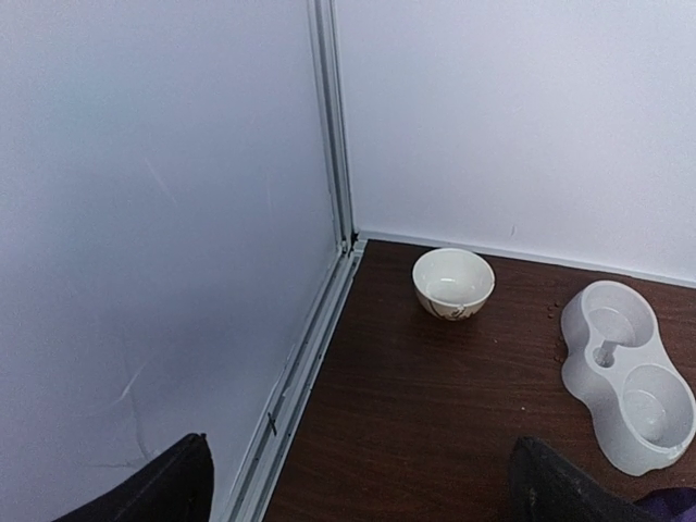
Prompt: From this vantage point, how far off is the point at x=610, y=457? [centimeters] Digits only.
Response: 34

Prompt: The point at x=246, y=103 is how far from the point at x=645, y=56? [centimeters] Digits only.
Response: 54

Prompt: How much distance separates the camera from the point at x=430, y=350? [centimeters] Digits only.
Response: 49

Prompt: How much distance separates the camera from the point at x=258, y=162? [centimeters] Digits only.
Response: 39

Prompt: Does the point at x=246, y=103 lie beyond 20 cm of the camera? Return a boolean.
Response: true

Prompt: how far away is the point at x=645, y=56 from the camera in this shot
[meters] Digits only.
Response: 0.35

